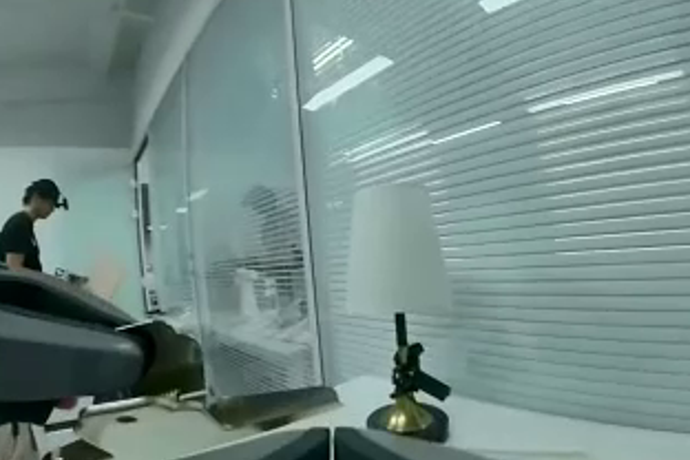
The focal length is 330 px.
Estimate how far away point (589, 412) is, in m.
0.423
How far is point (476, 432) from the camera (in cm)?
47.9
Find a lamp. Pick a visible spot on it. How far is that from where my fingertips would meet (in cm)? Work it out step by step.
Where the fingertips would meet: at (307, 416), depth ≈ 10.7 cm
Lamp: at (396, 255), depth ≈ 42.8 cm
Ahead = object depth - fingertip depth = 42.8 - 10.7 = 32.1 cm
Right of the fingertips ≈ 9.7 cm
Down from the fingertips ≈ -5.9 cm
Straight-line distance = √(ahead² + right² + down²) = √(32.1² + 9.7² + (-5.9)²) = 34.0 cm
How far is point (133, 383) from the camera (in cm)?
12.7
